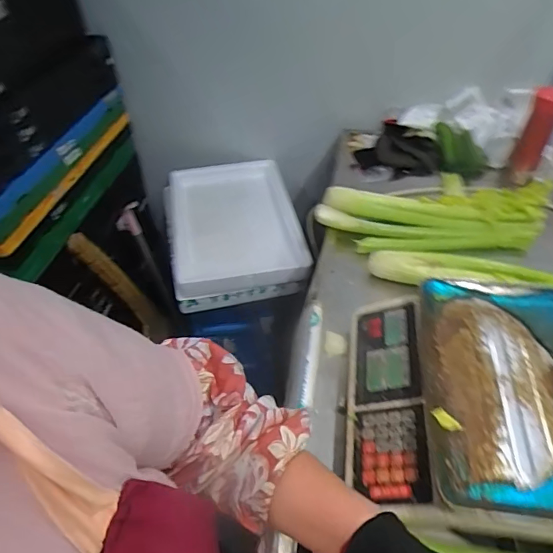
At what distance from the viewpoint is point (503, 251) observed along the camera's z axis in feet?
2.827

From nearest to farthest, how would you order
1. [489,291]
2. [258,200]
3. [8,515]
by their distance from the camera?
[8,515], [489,291], [258,200]

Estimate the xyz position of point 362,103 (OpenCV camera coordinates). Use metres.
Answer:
(0.209, -0.419, 1.117)

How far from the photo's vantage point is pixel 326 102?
111.9 cm

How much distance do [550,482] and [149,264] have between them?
3.601 feet

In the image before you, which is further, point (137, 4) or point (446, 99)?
point (446, 99)

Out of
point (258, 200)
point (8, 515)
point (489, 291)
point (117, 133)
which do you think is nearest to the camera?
point (8, 515)

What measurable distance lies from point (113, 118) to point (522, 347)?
98.7cm

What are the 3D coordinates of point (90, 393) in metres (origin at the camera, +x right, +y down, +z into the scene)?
(-0.092, 0.058, 0.228)

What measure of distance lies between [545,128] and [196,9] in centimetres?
73.9

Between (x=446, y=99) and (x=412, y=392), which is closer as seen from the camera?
(x=412, y=392)

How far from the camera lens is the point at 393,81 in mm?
1059

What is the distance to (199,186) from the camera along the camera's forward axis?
4.180 feet

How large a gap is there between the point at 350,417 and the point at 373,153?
2.153 feet

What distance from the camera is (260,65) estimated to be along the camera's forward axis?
1031 mm

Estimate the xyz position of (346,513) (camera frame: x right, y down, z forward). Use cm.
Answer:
(5.4, 18.2, 35.6)

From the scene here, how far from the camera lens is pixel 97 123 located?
1.081 metres

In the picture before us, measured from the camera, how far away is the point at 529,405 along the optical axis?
547mm

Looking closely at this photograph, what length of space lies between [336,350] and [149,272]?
2.581 feet

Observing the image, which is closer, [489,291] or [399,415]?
[399,415]

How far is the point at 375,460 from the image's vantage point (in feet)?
1.819

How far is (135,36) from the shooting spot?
1165 millimetres

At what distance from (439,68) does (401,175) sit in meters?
0.254
